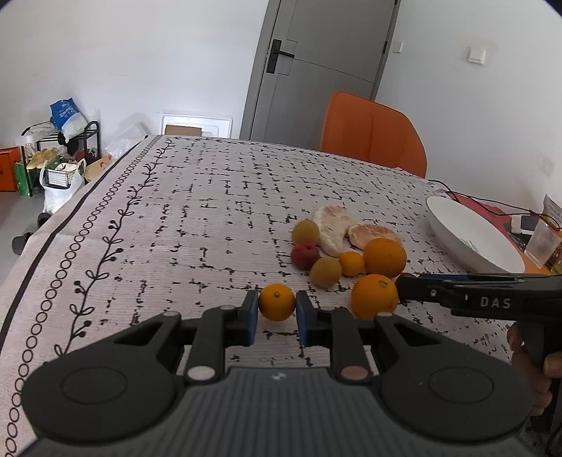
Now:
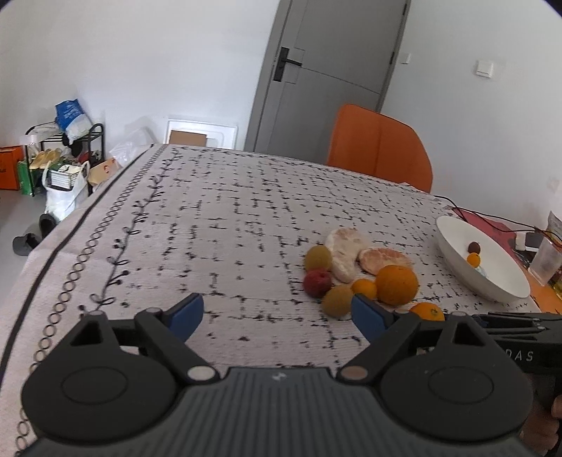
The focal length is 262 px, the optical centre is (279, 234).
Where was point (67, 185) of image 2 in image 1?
[65, 183]
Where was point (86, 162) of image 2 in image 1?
[82, 160]
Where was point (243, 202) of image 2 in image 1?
[234, 184]
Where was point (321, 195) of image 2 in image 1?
[311, 177]
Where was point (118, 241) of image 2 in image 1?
[112, 222]
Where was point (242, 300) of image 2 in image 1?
[231, 272]
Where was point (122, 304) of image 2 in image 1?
[115, 278]
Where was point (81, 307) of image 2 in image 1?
[76, 282]
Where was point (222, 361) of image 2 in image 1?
hidden
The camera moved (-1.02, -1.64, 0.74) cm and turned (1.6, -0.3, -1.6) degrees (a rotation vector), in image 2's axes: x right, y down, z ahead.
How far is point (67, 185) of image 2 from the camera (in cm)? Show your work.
Same point in image 1: (65, 183)
Lens distortion: too large to triangulate
Depth by eye ≈ 112.3 cm
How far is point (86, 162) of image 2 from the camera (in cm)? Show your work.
Same point in image 1: (82, 160)
Lens distortion: too large to triangulate
Depth by eye ≈ 118.9 cm
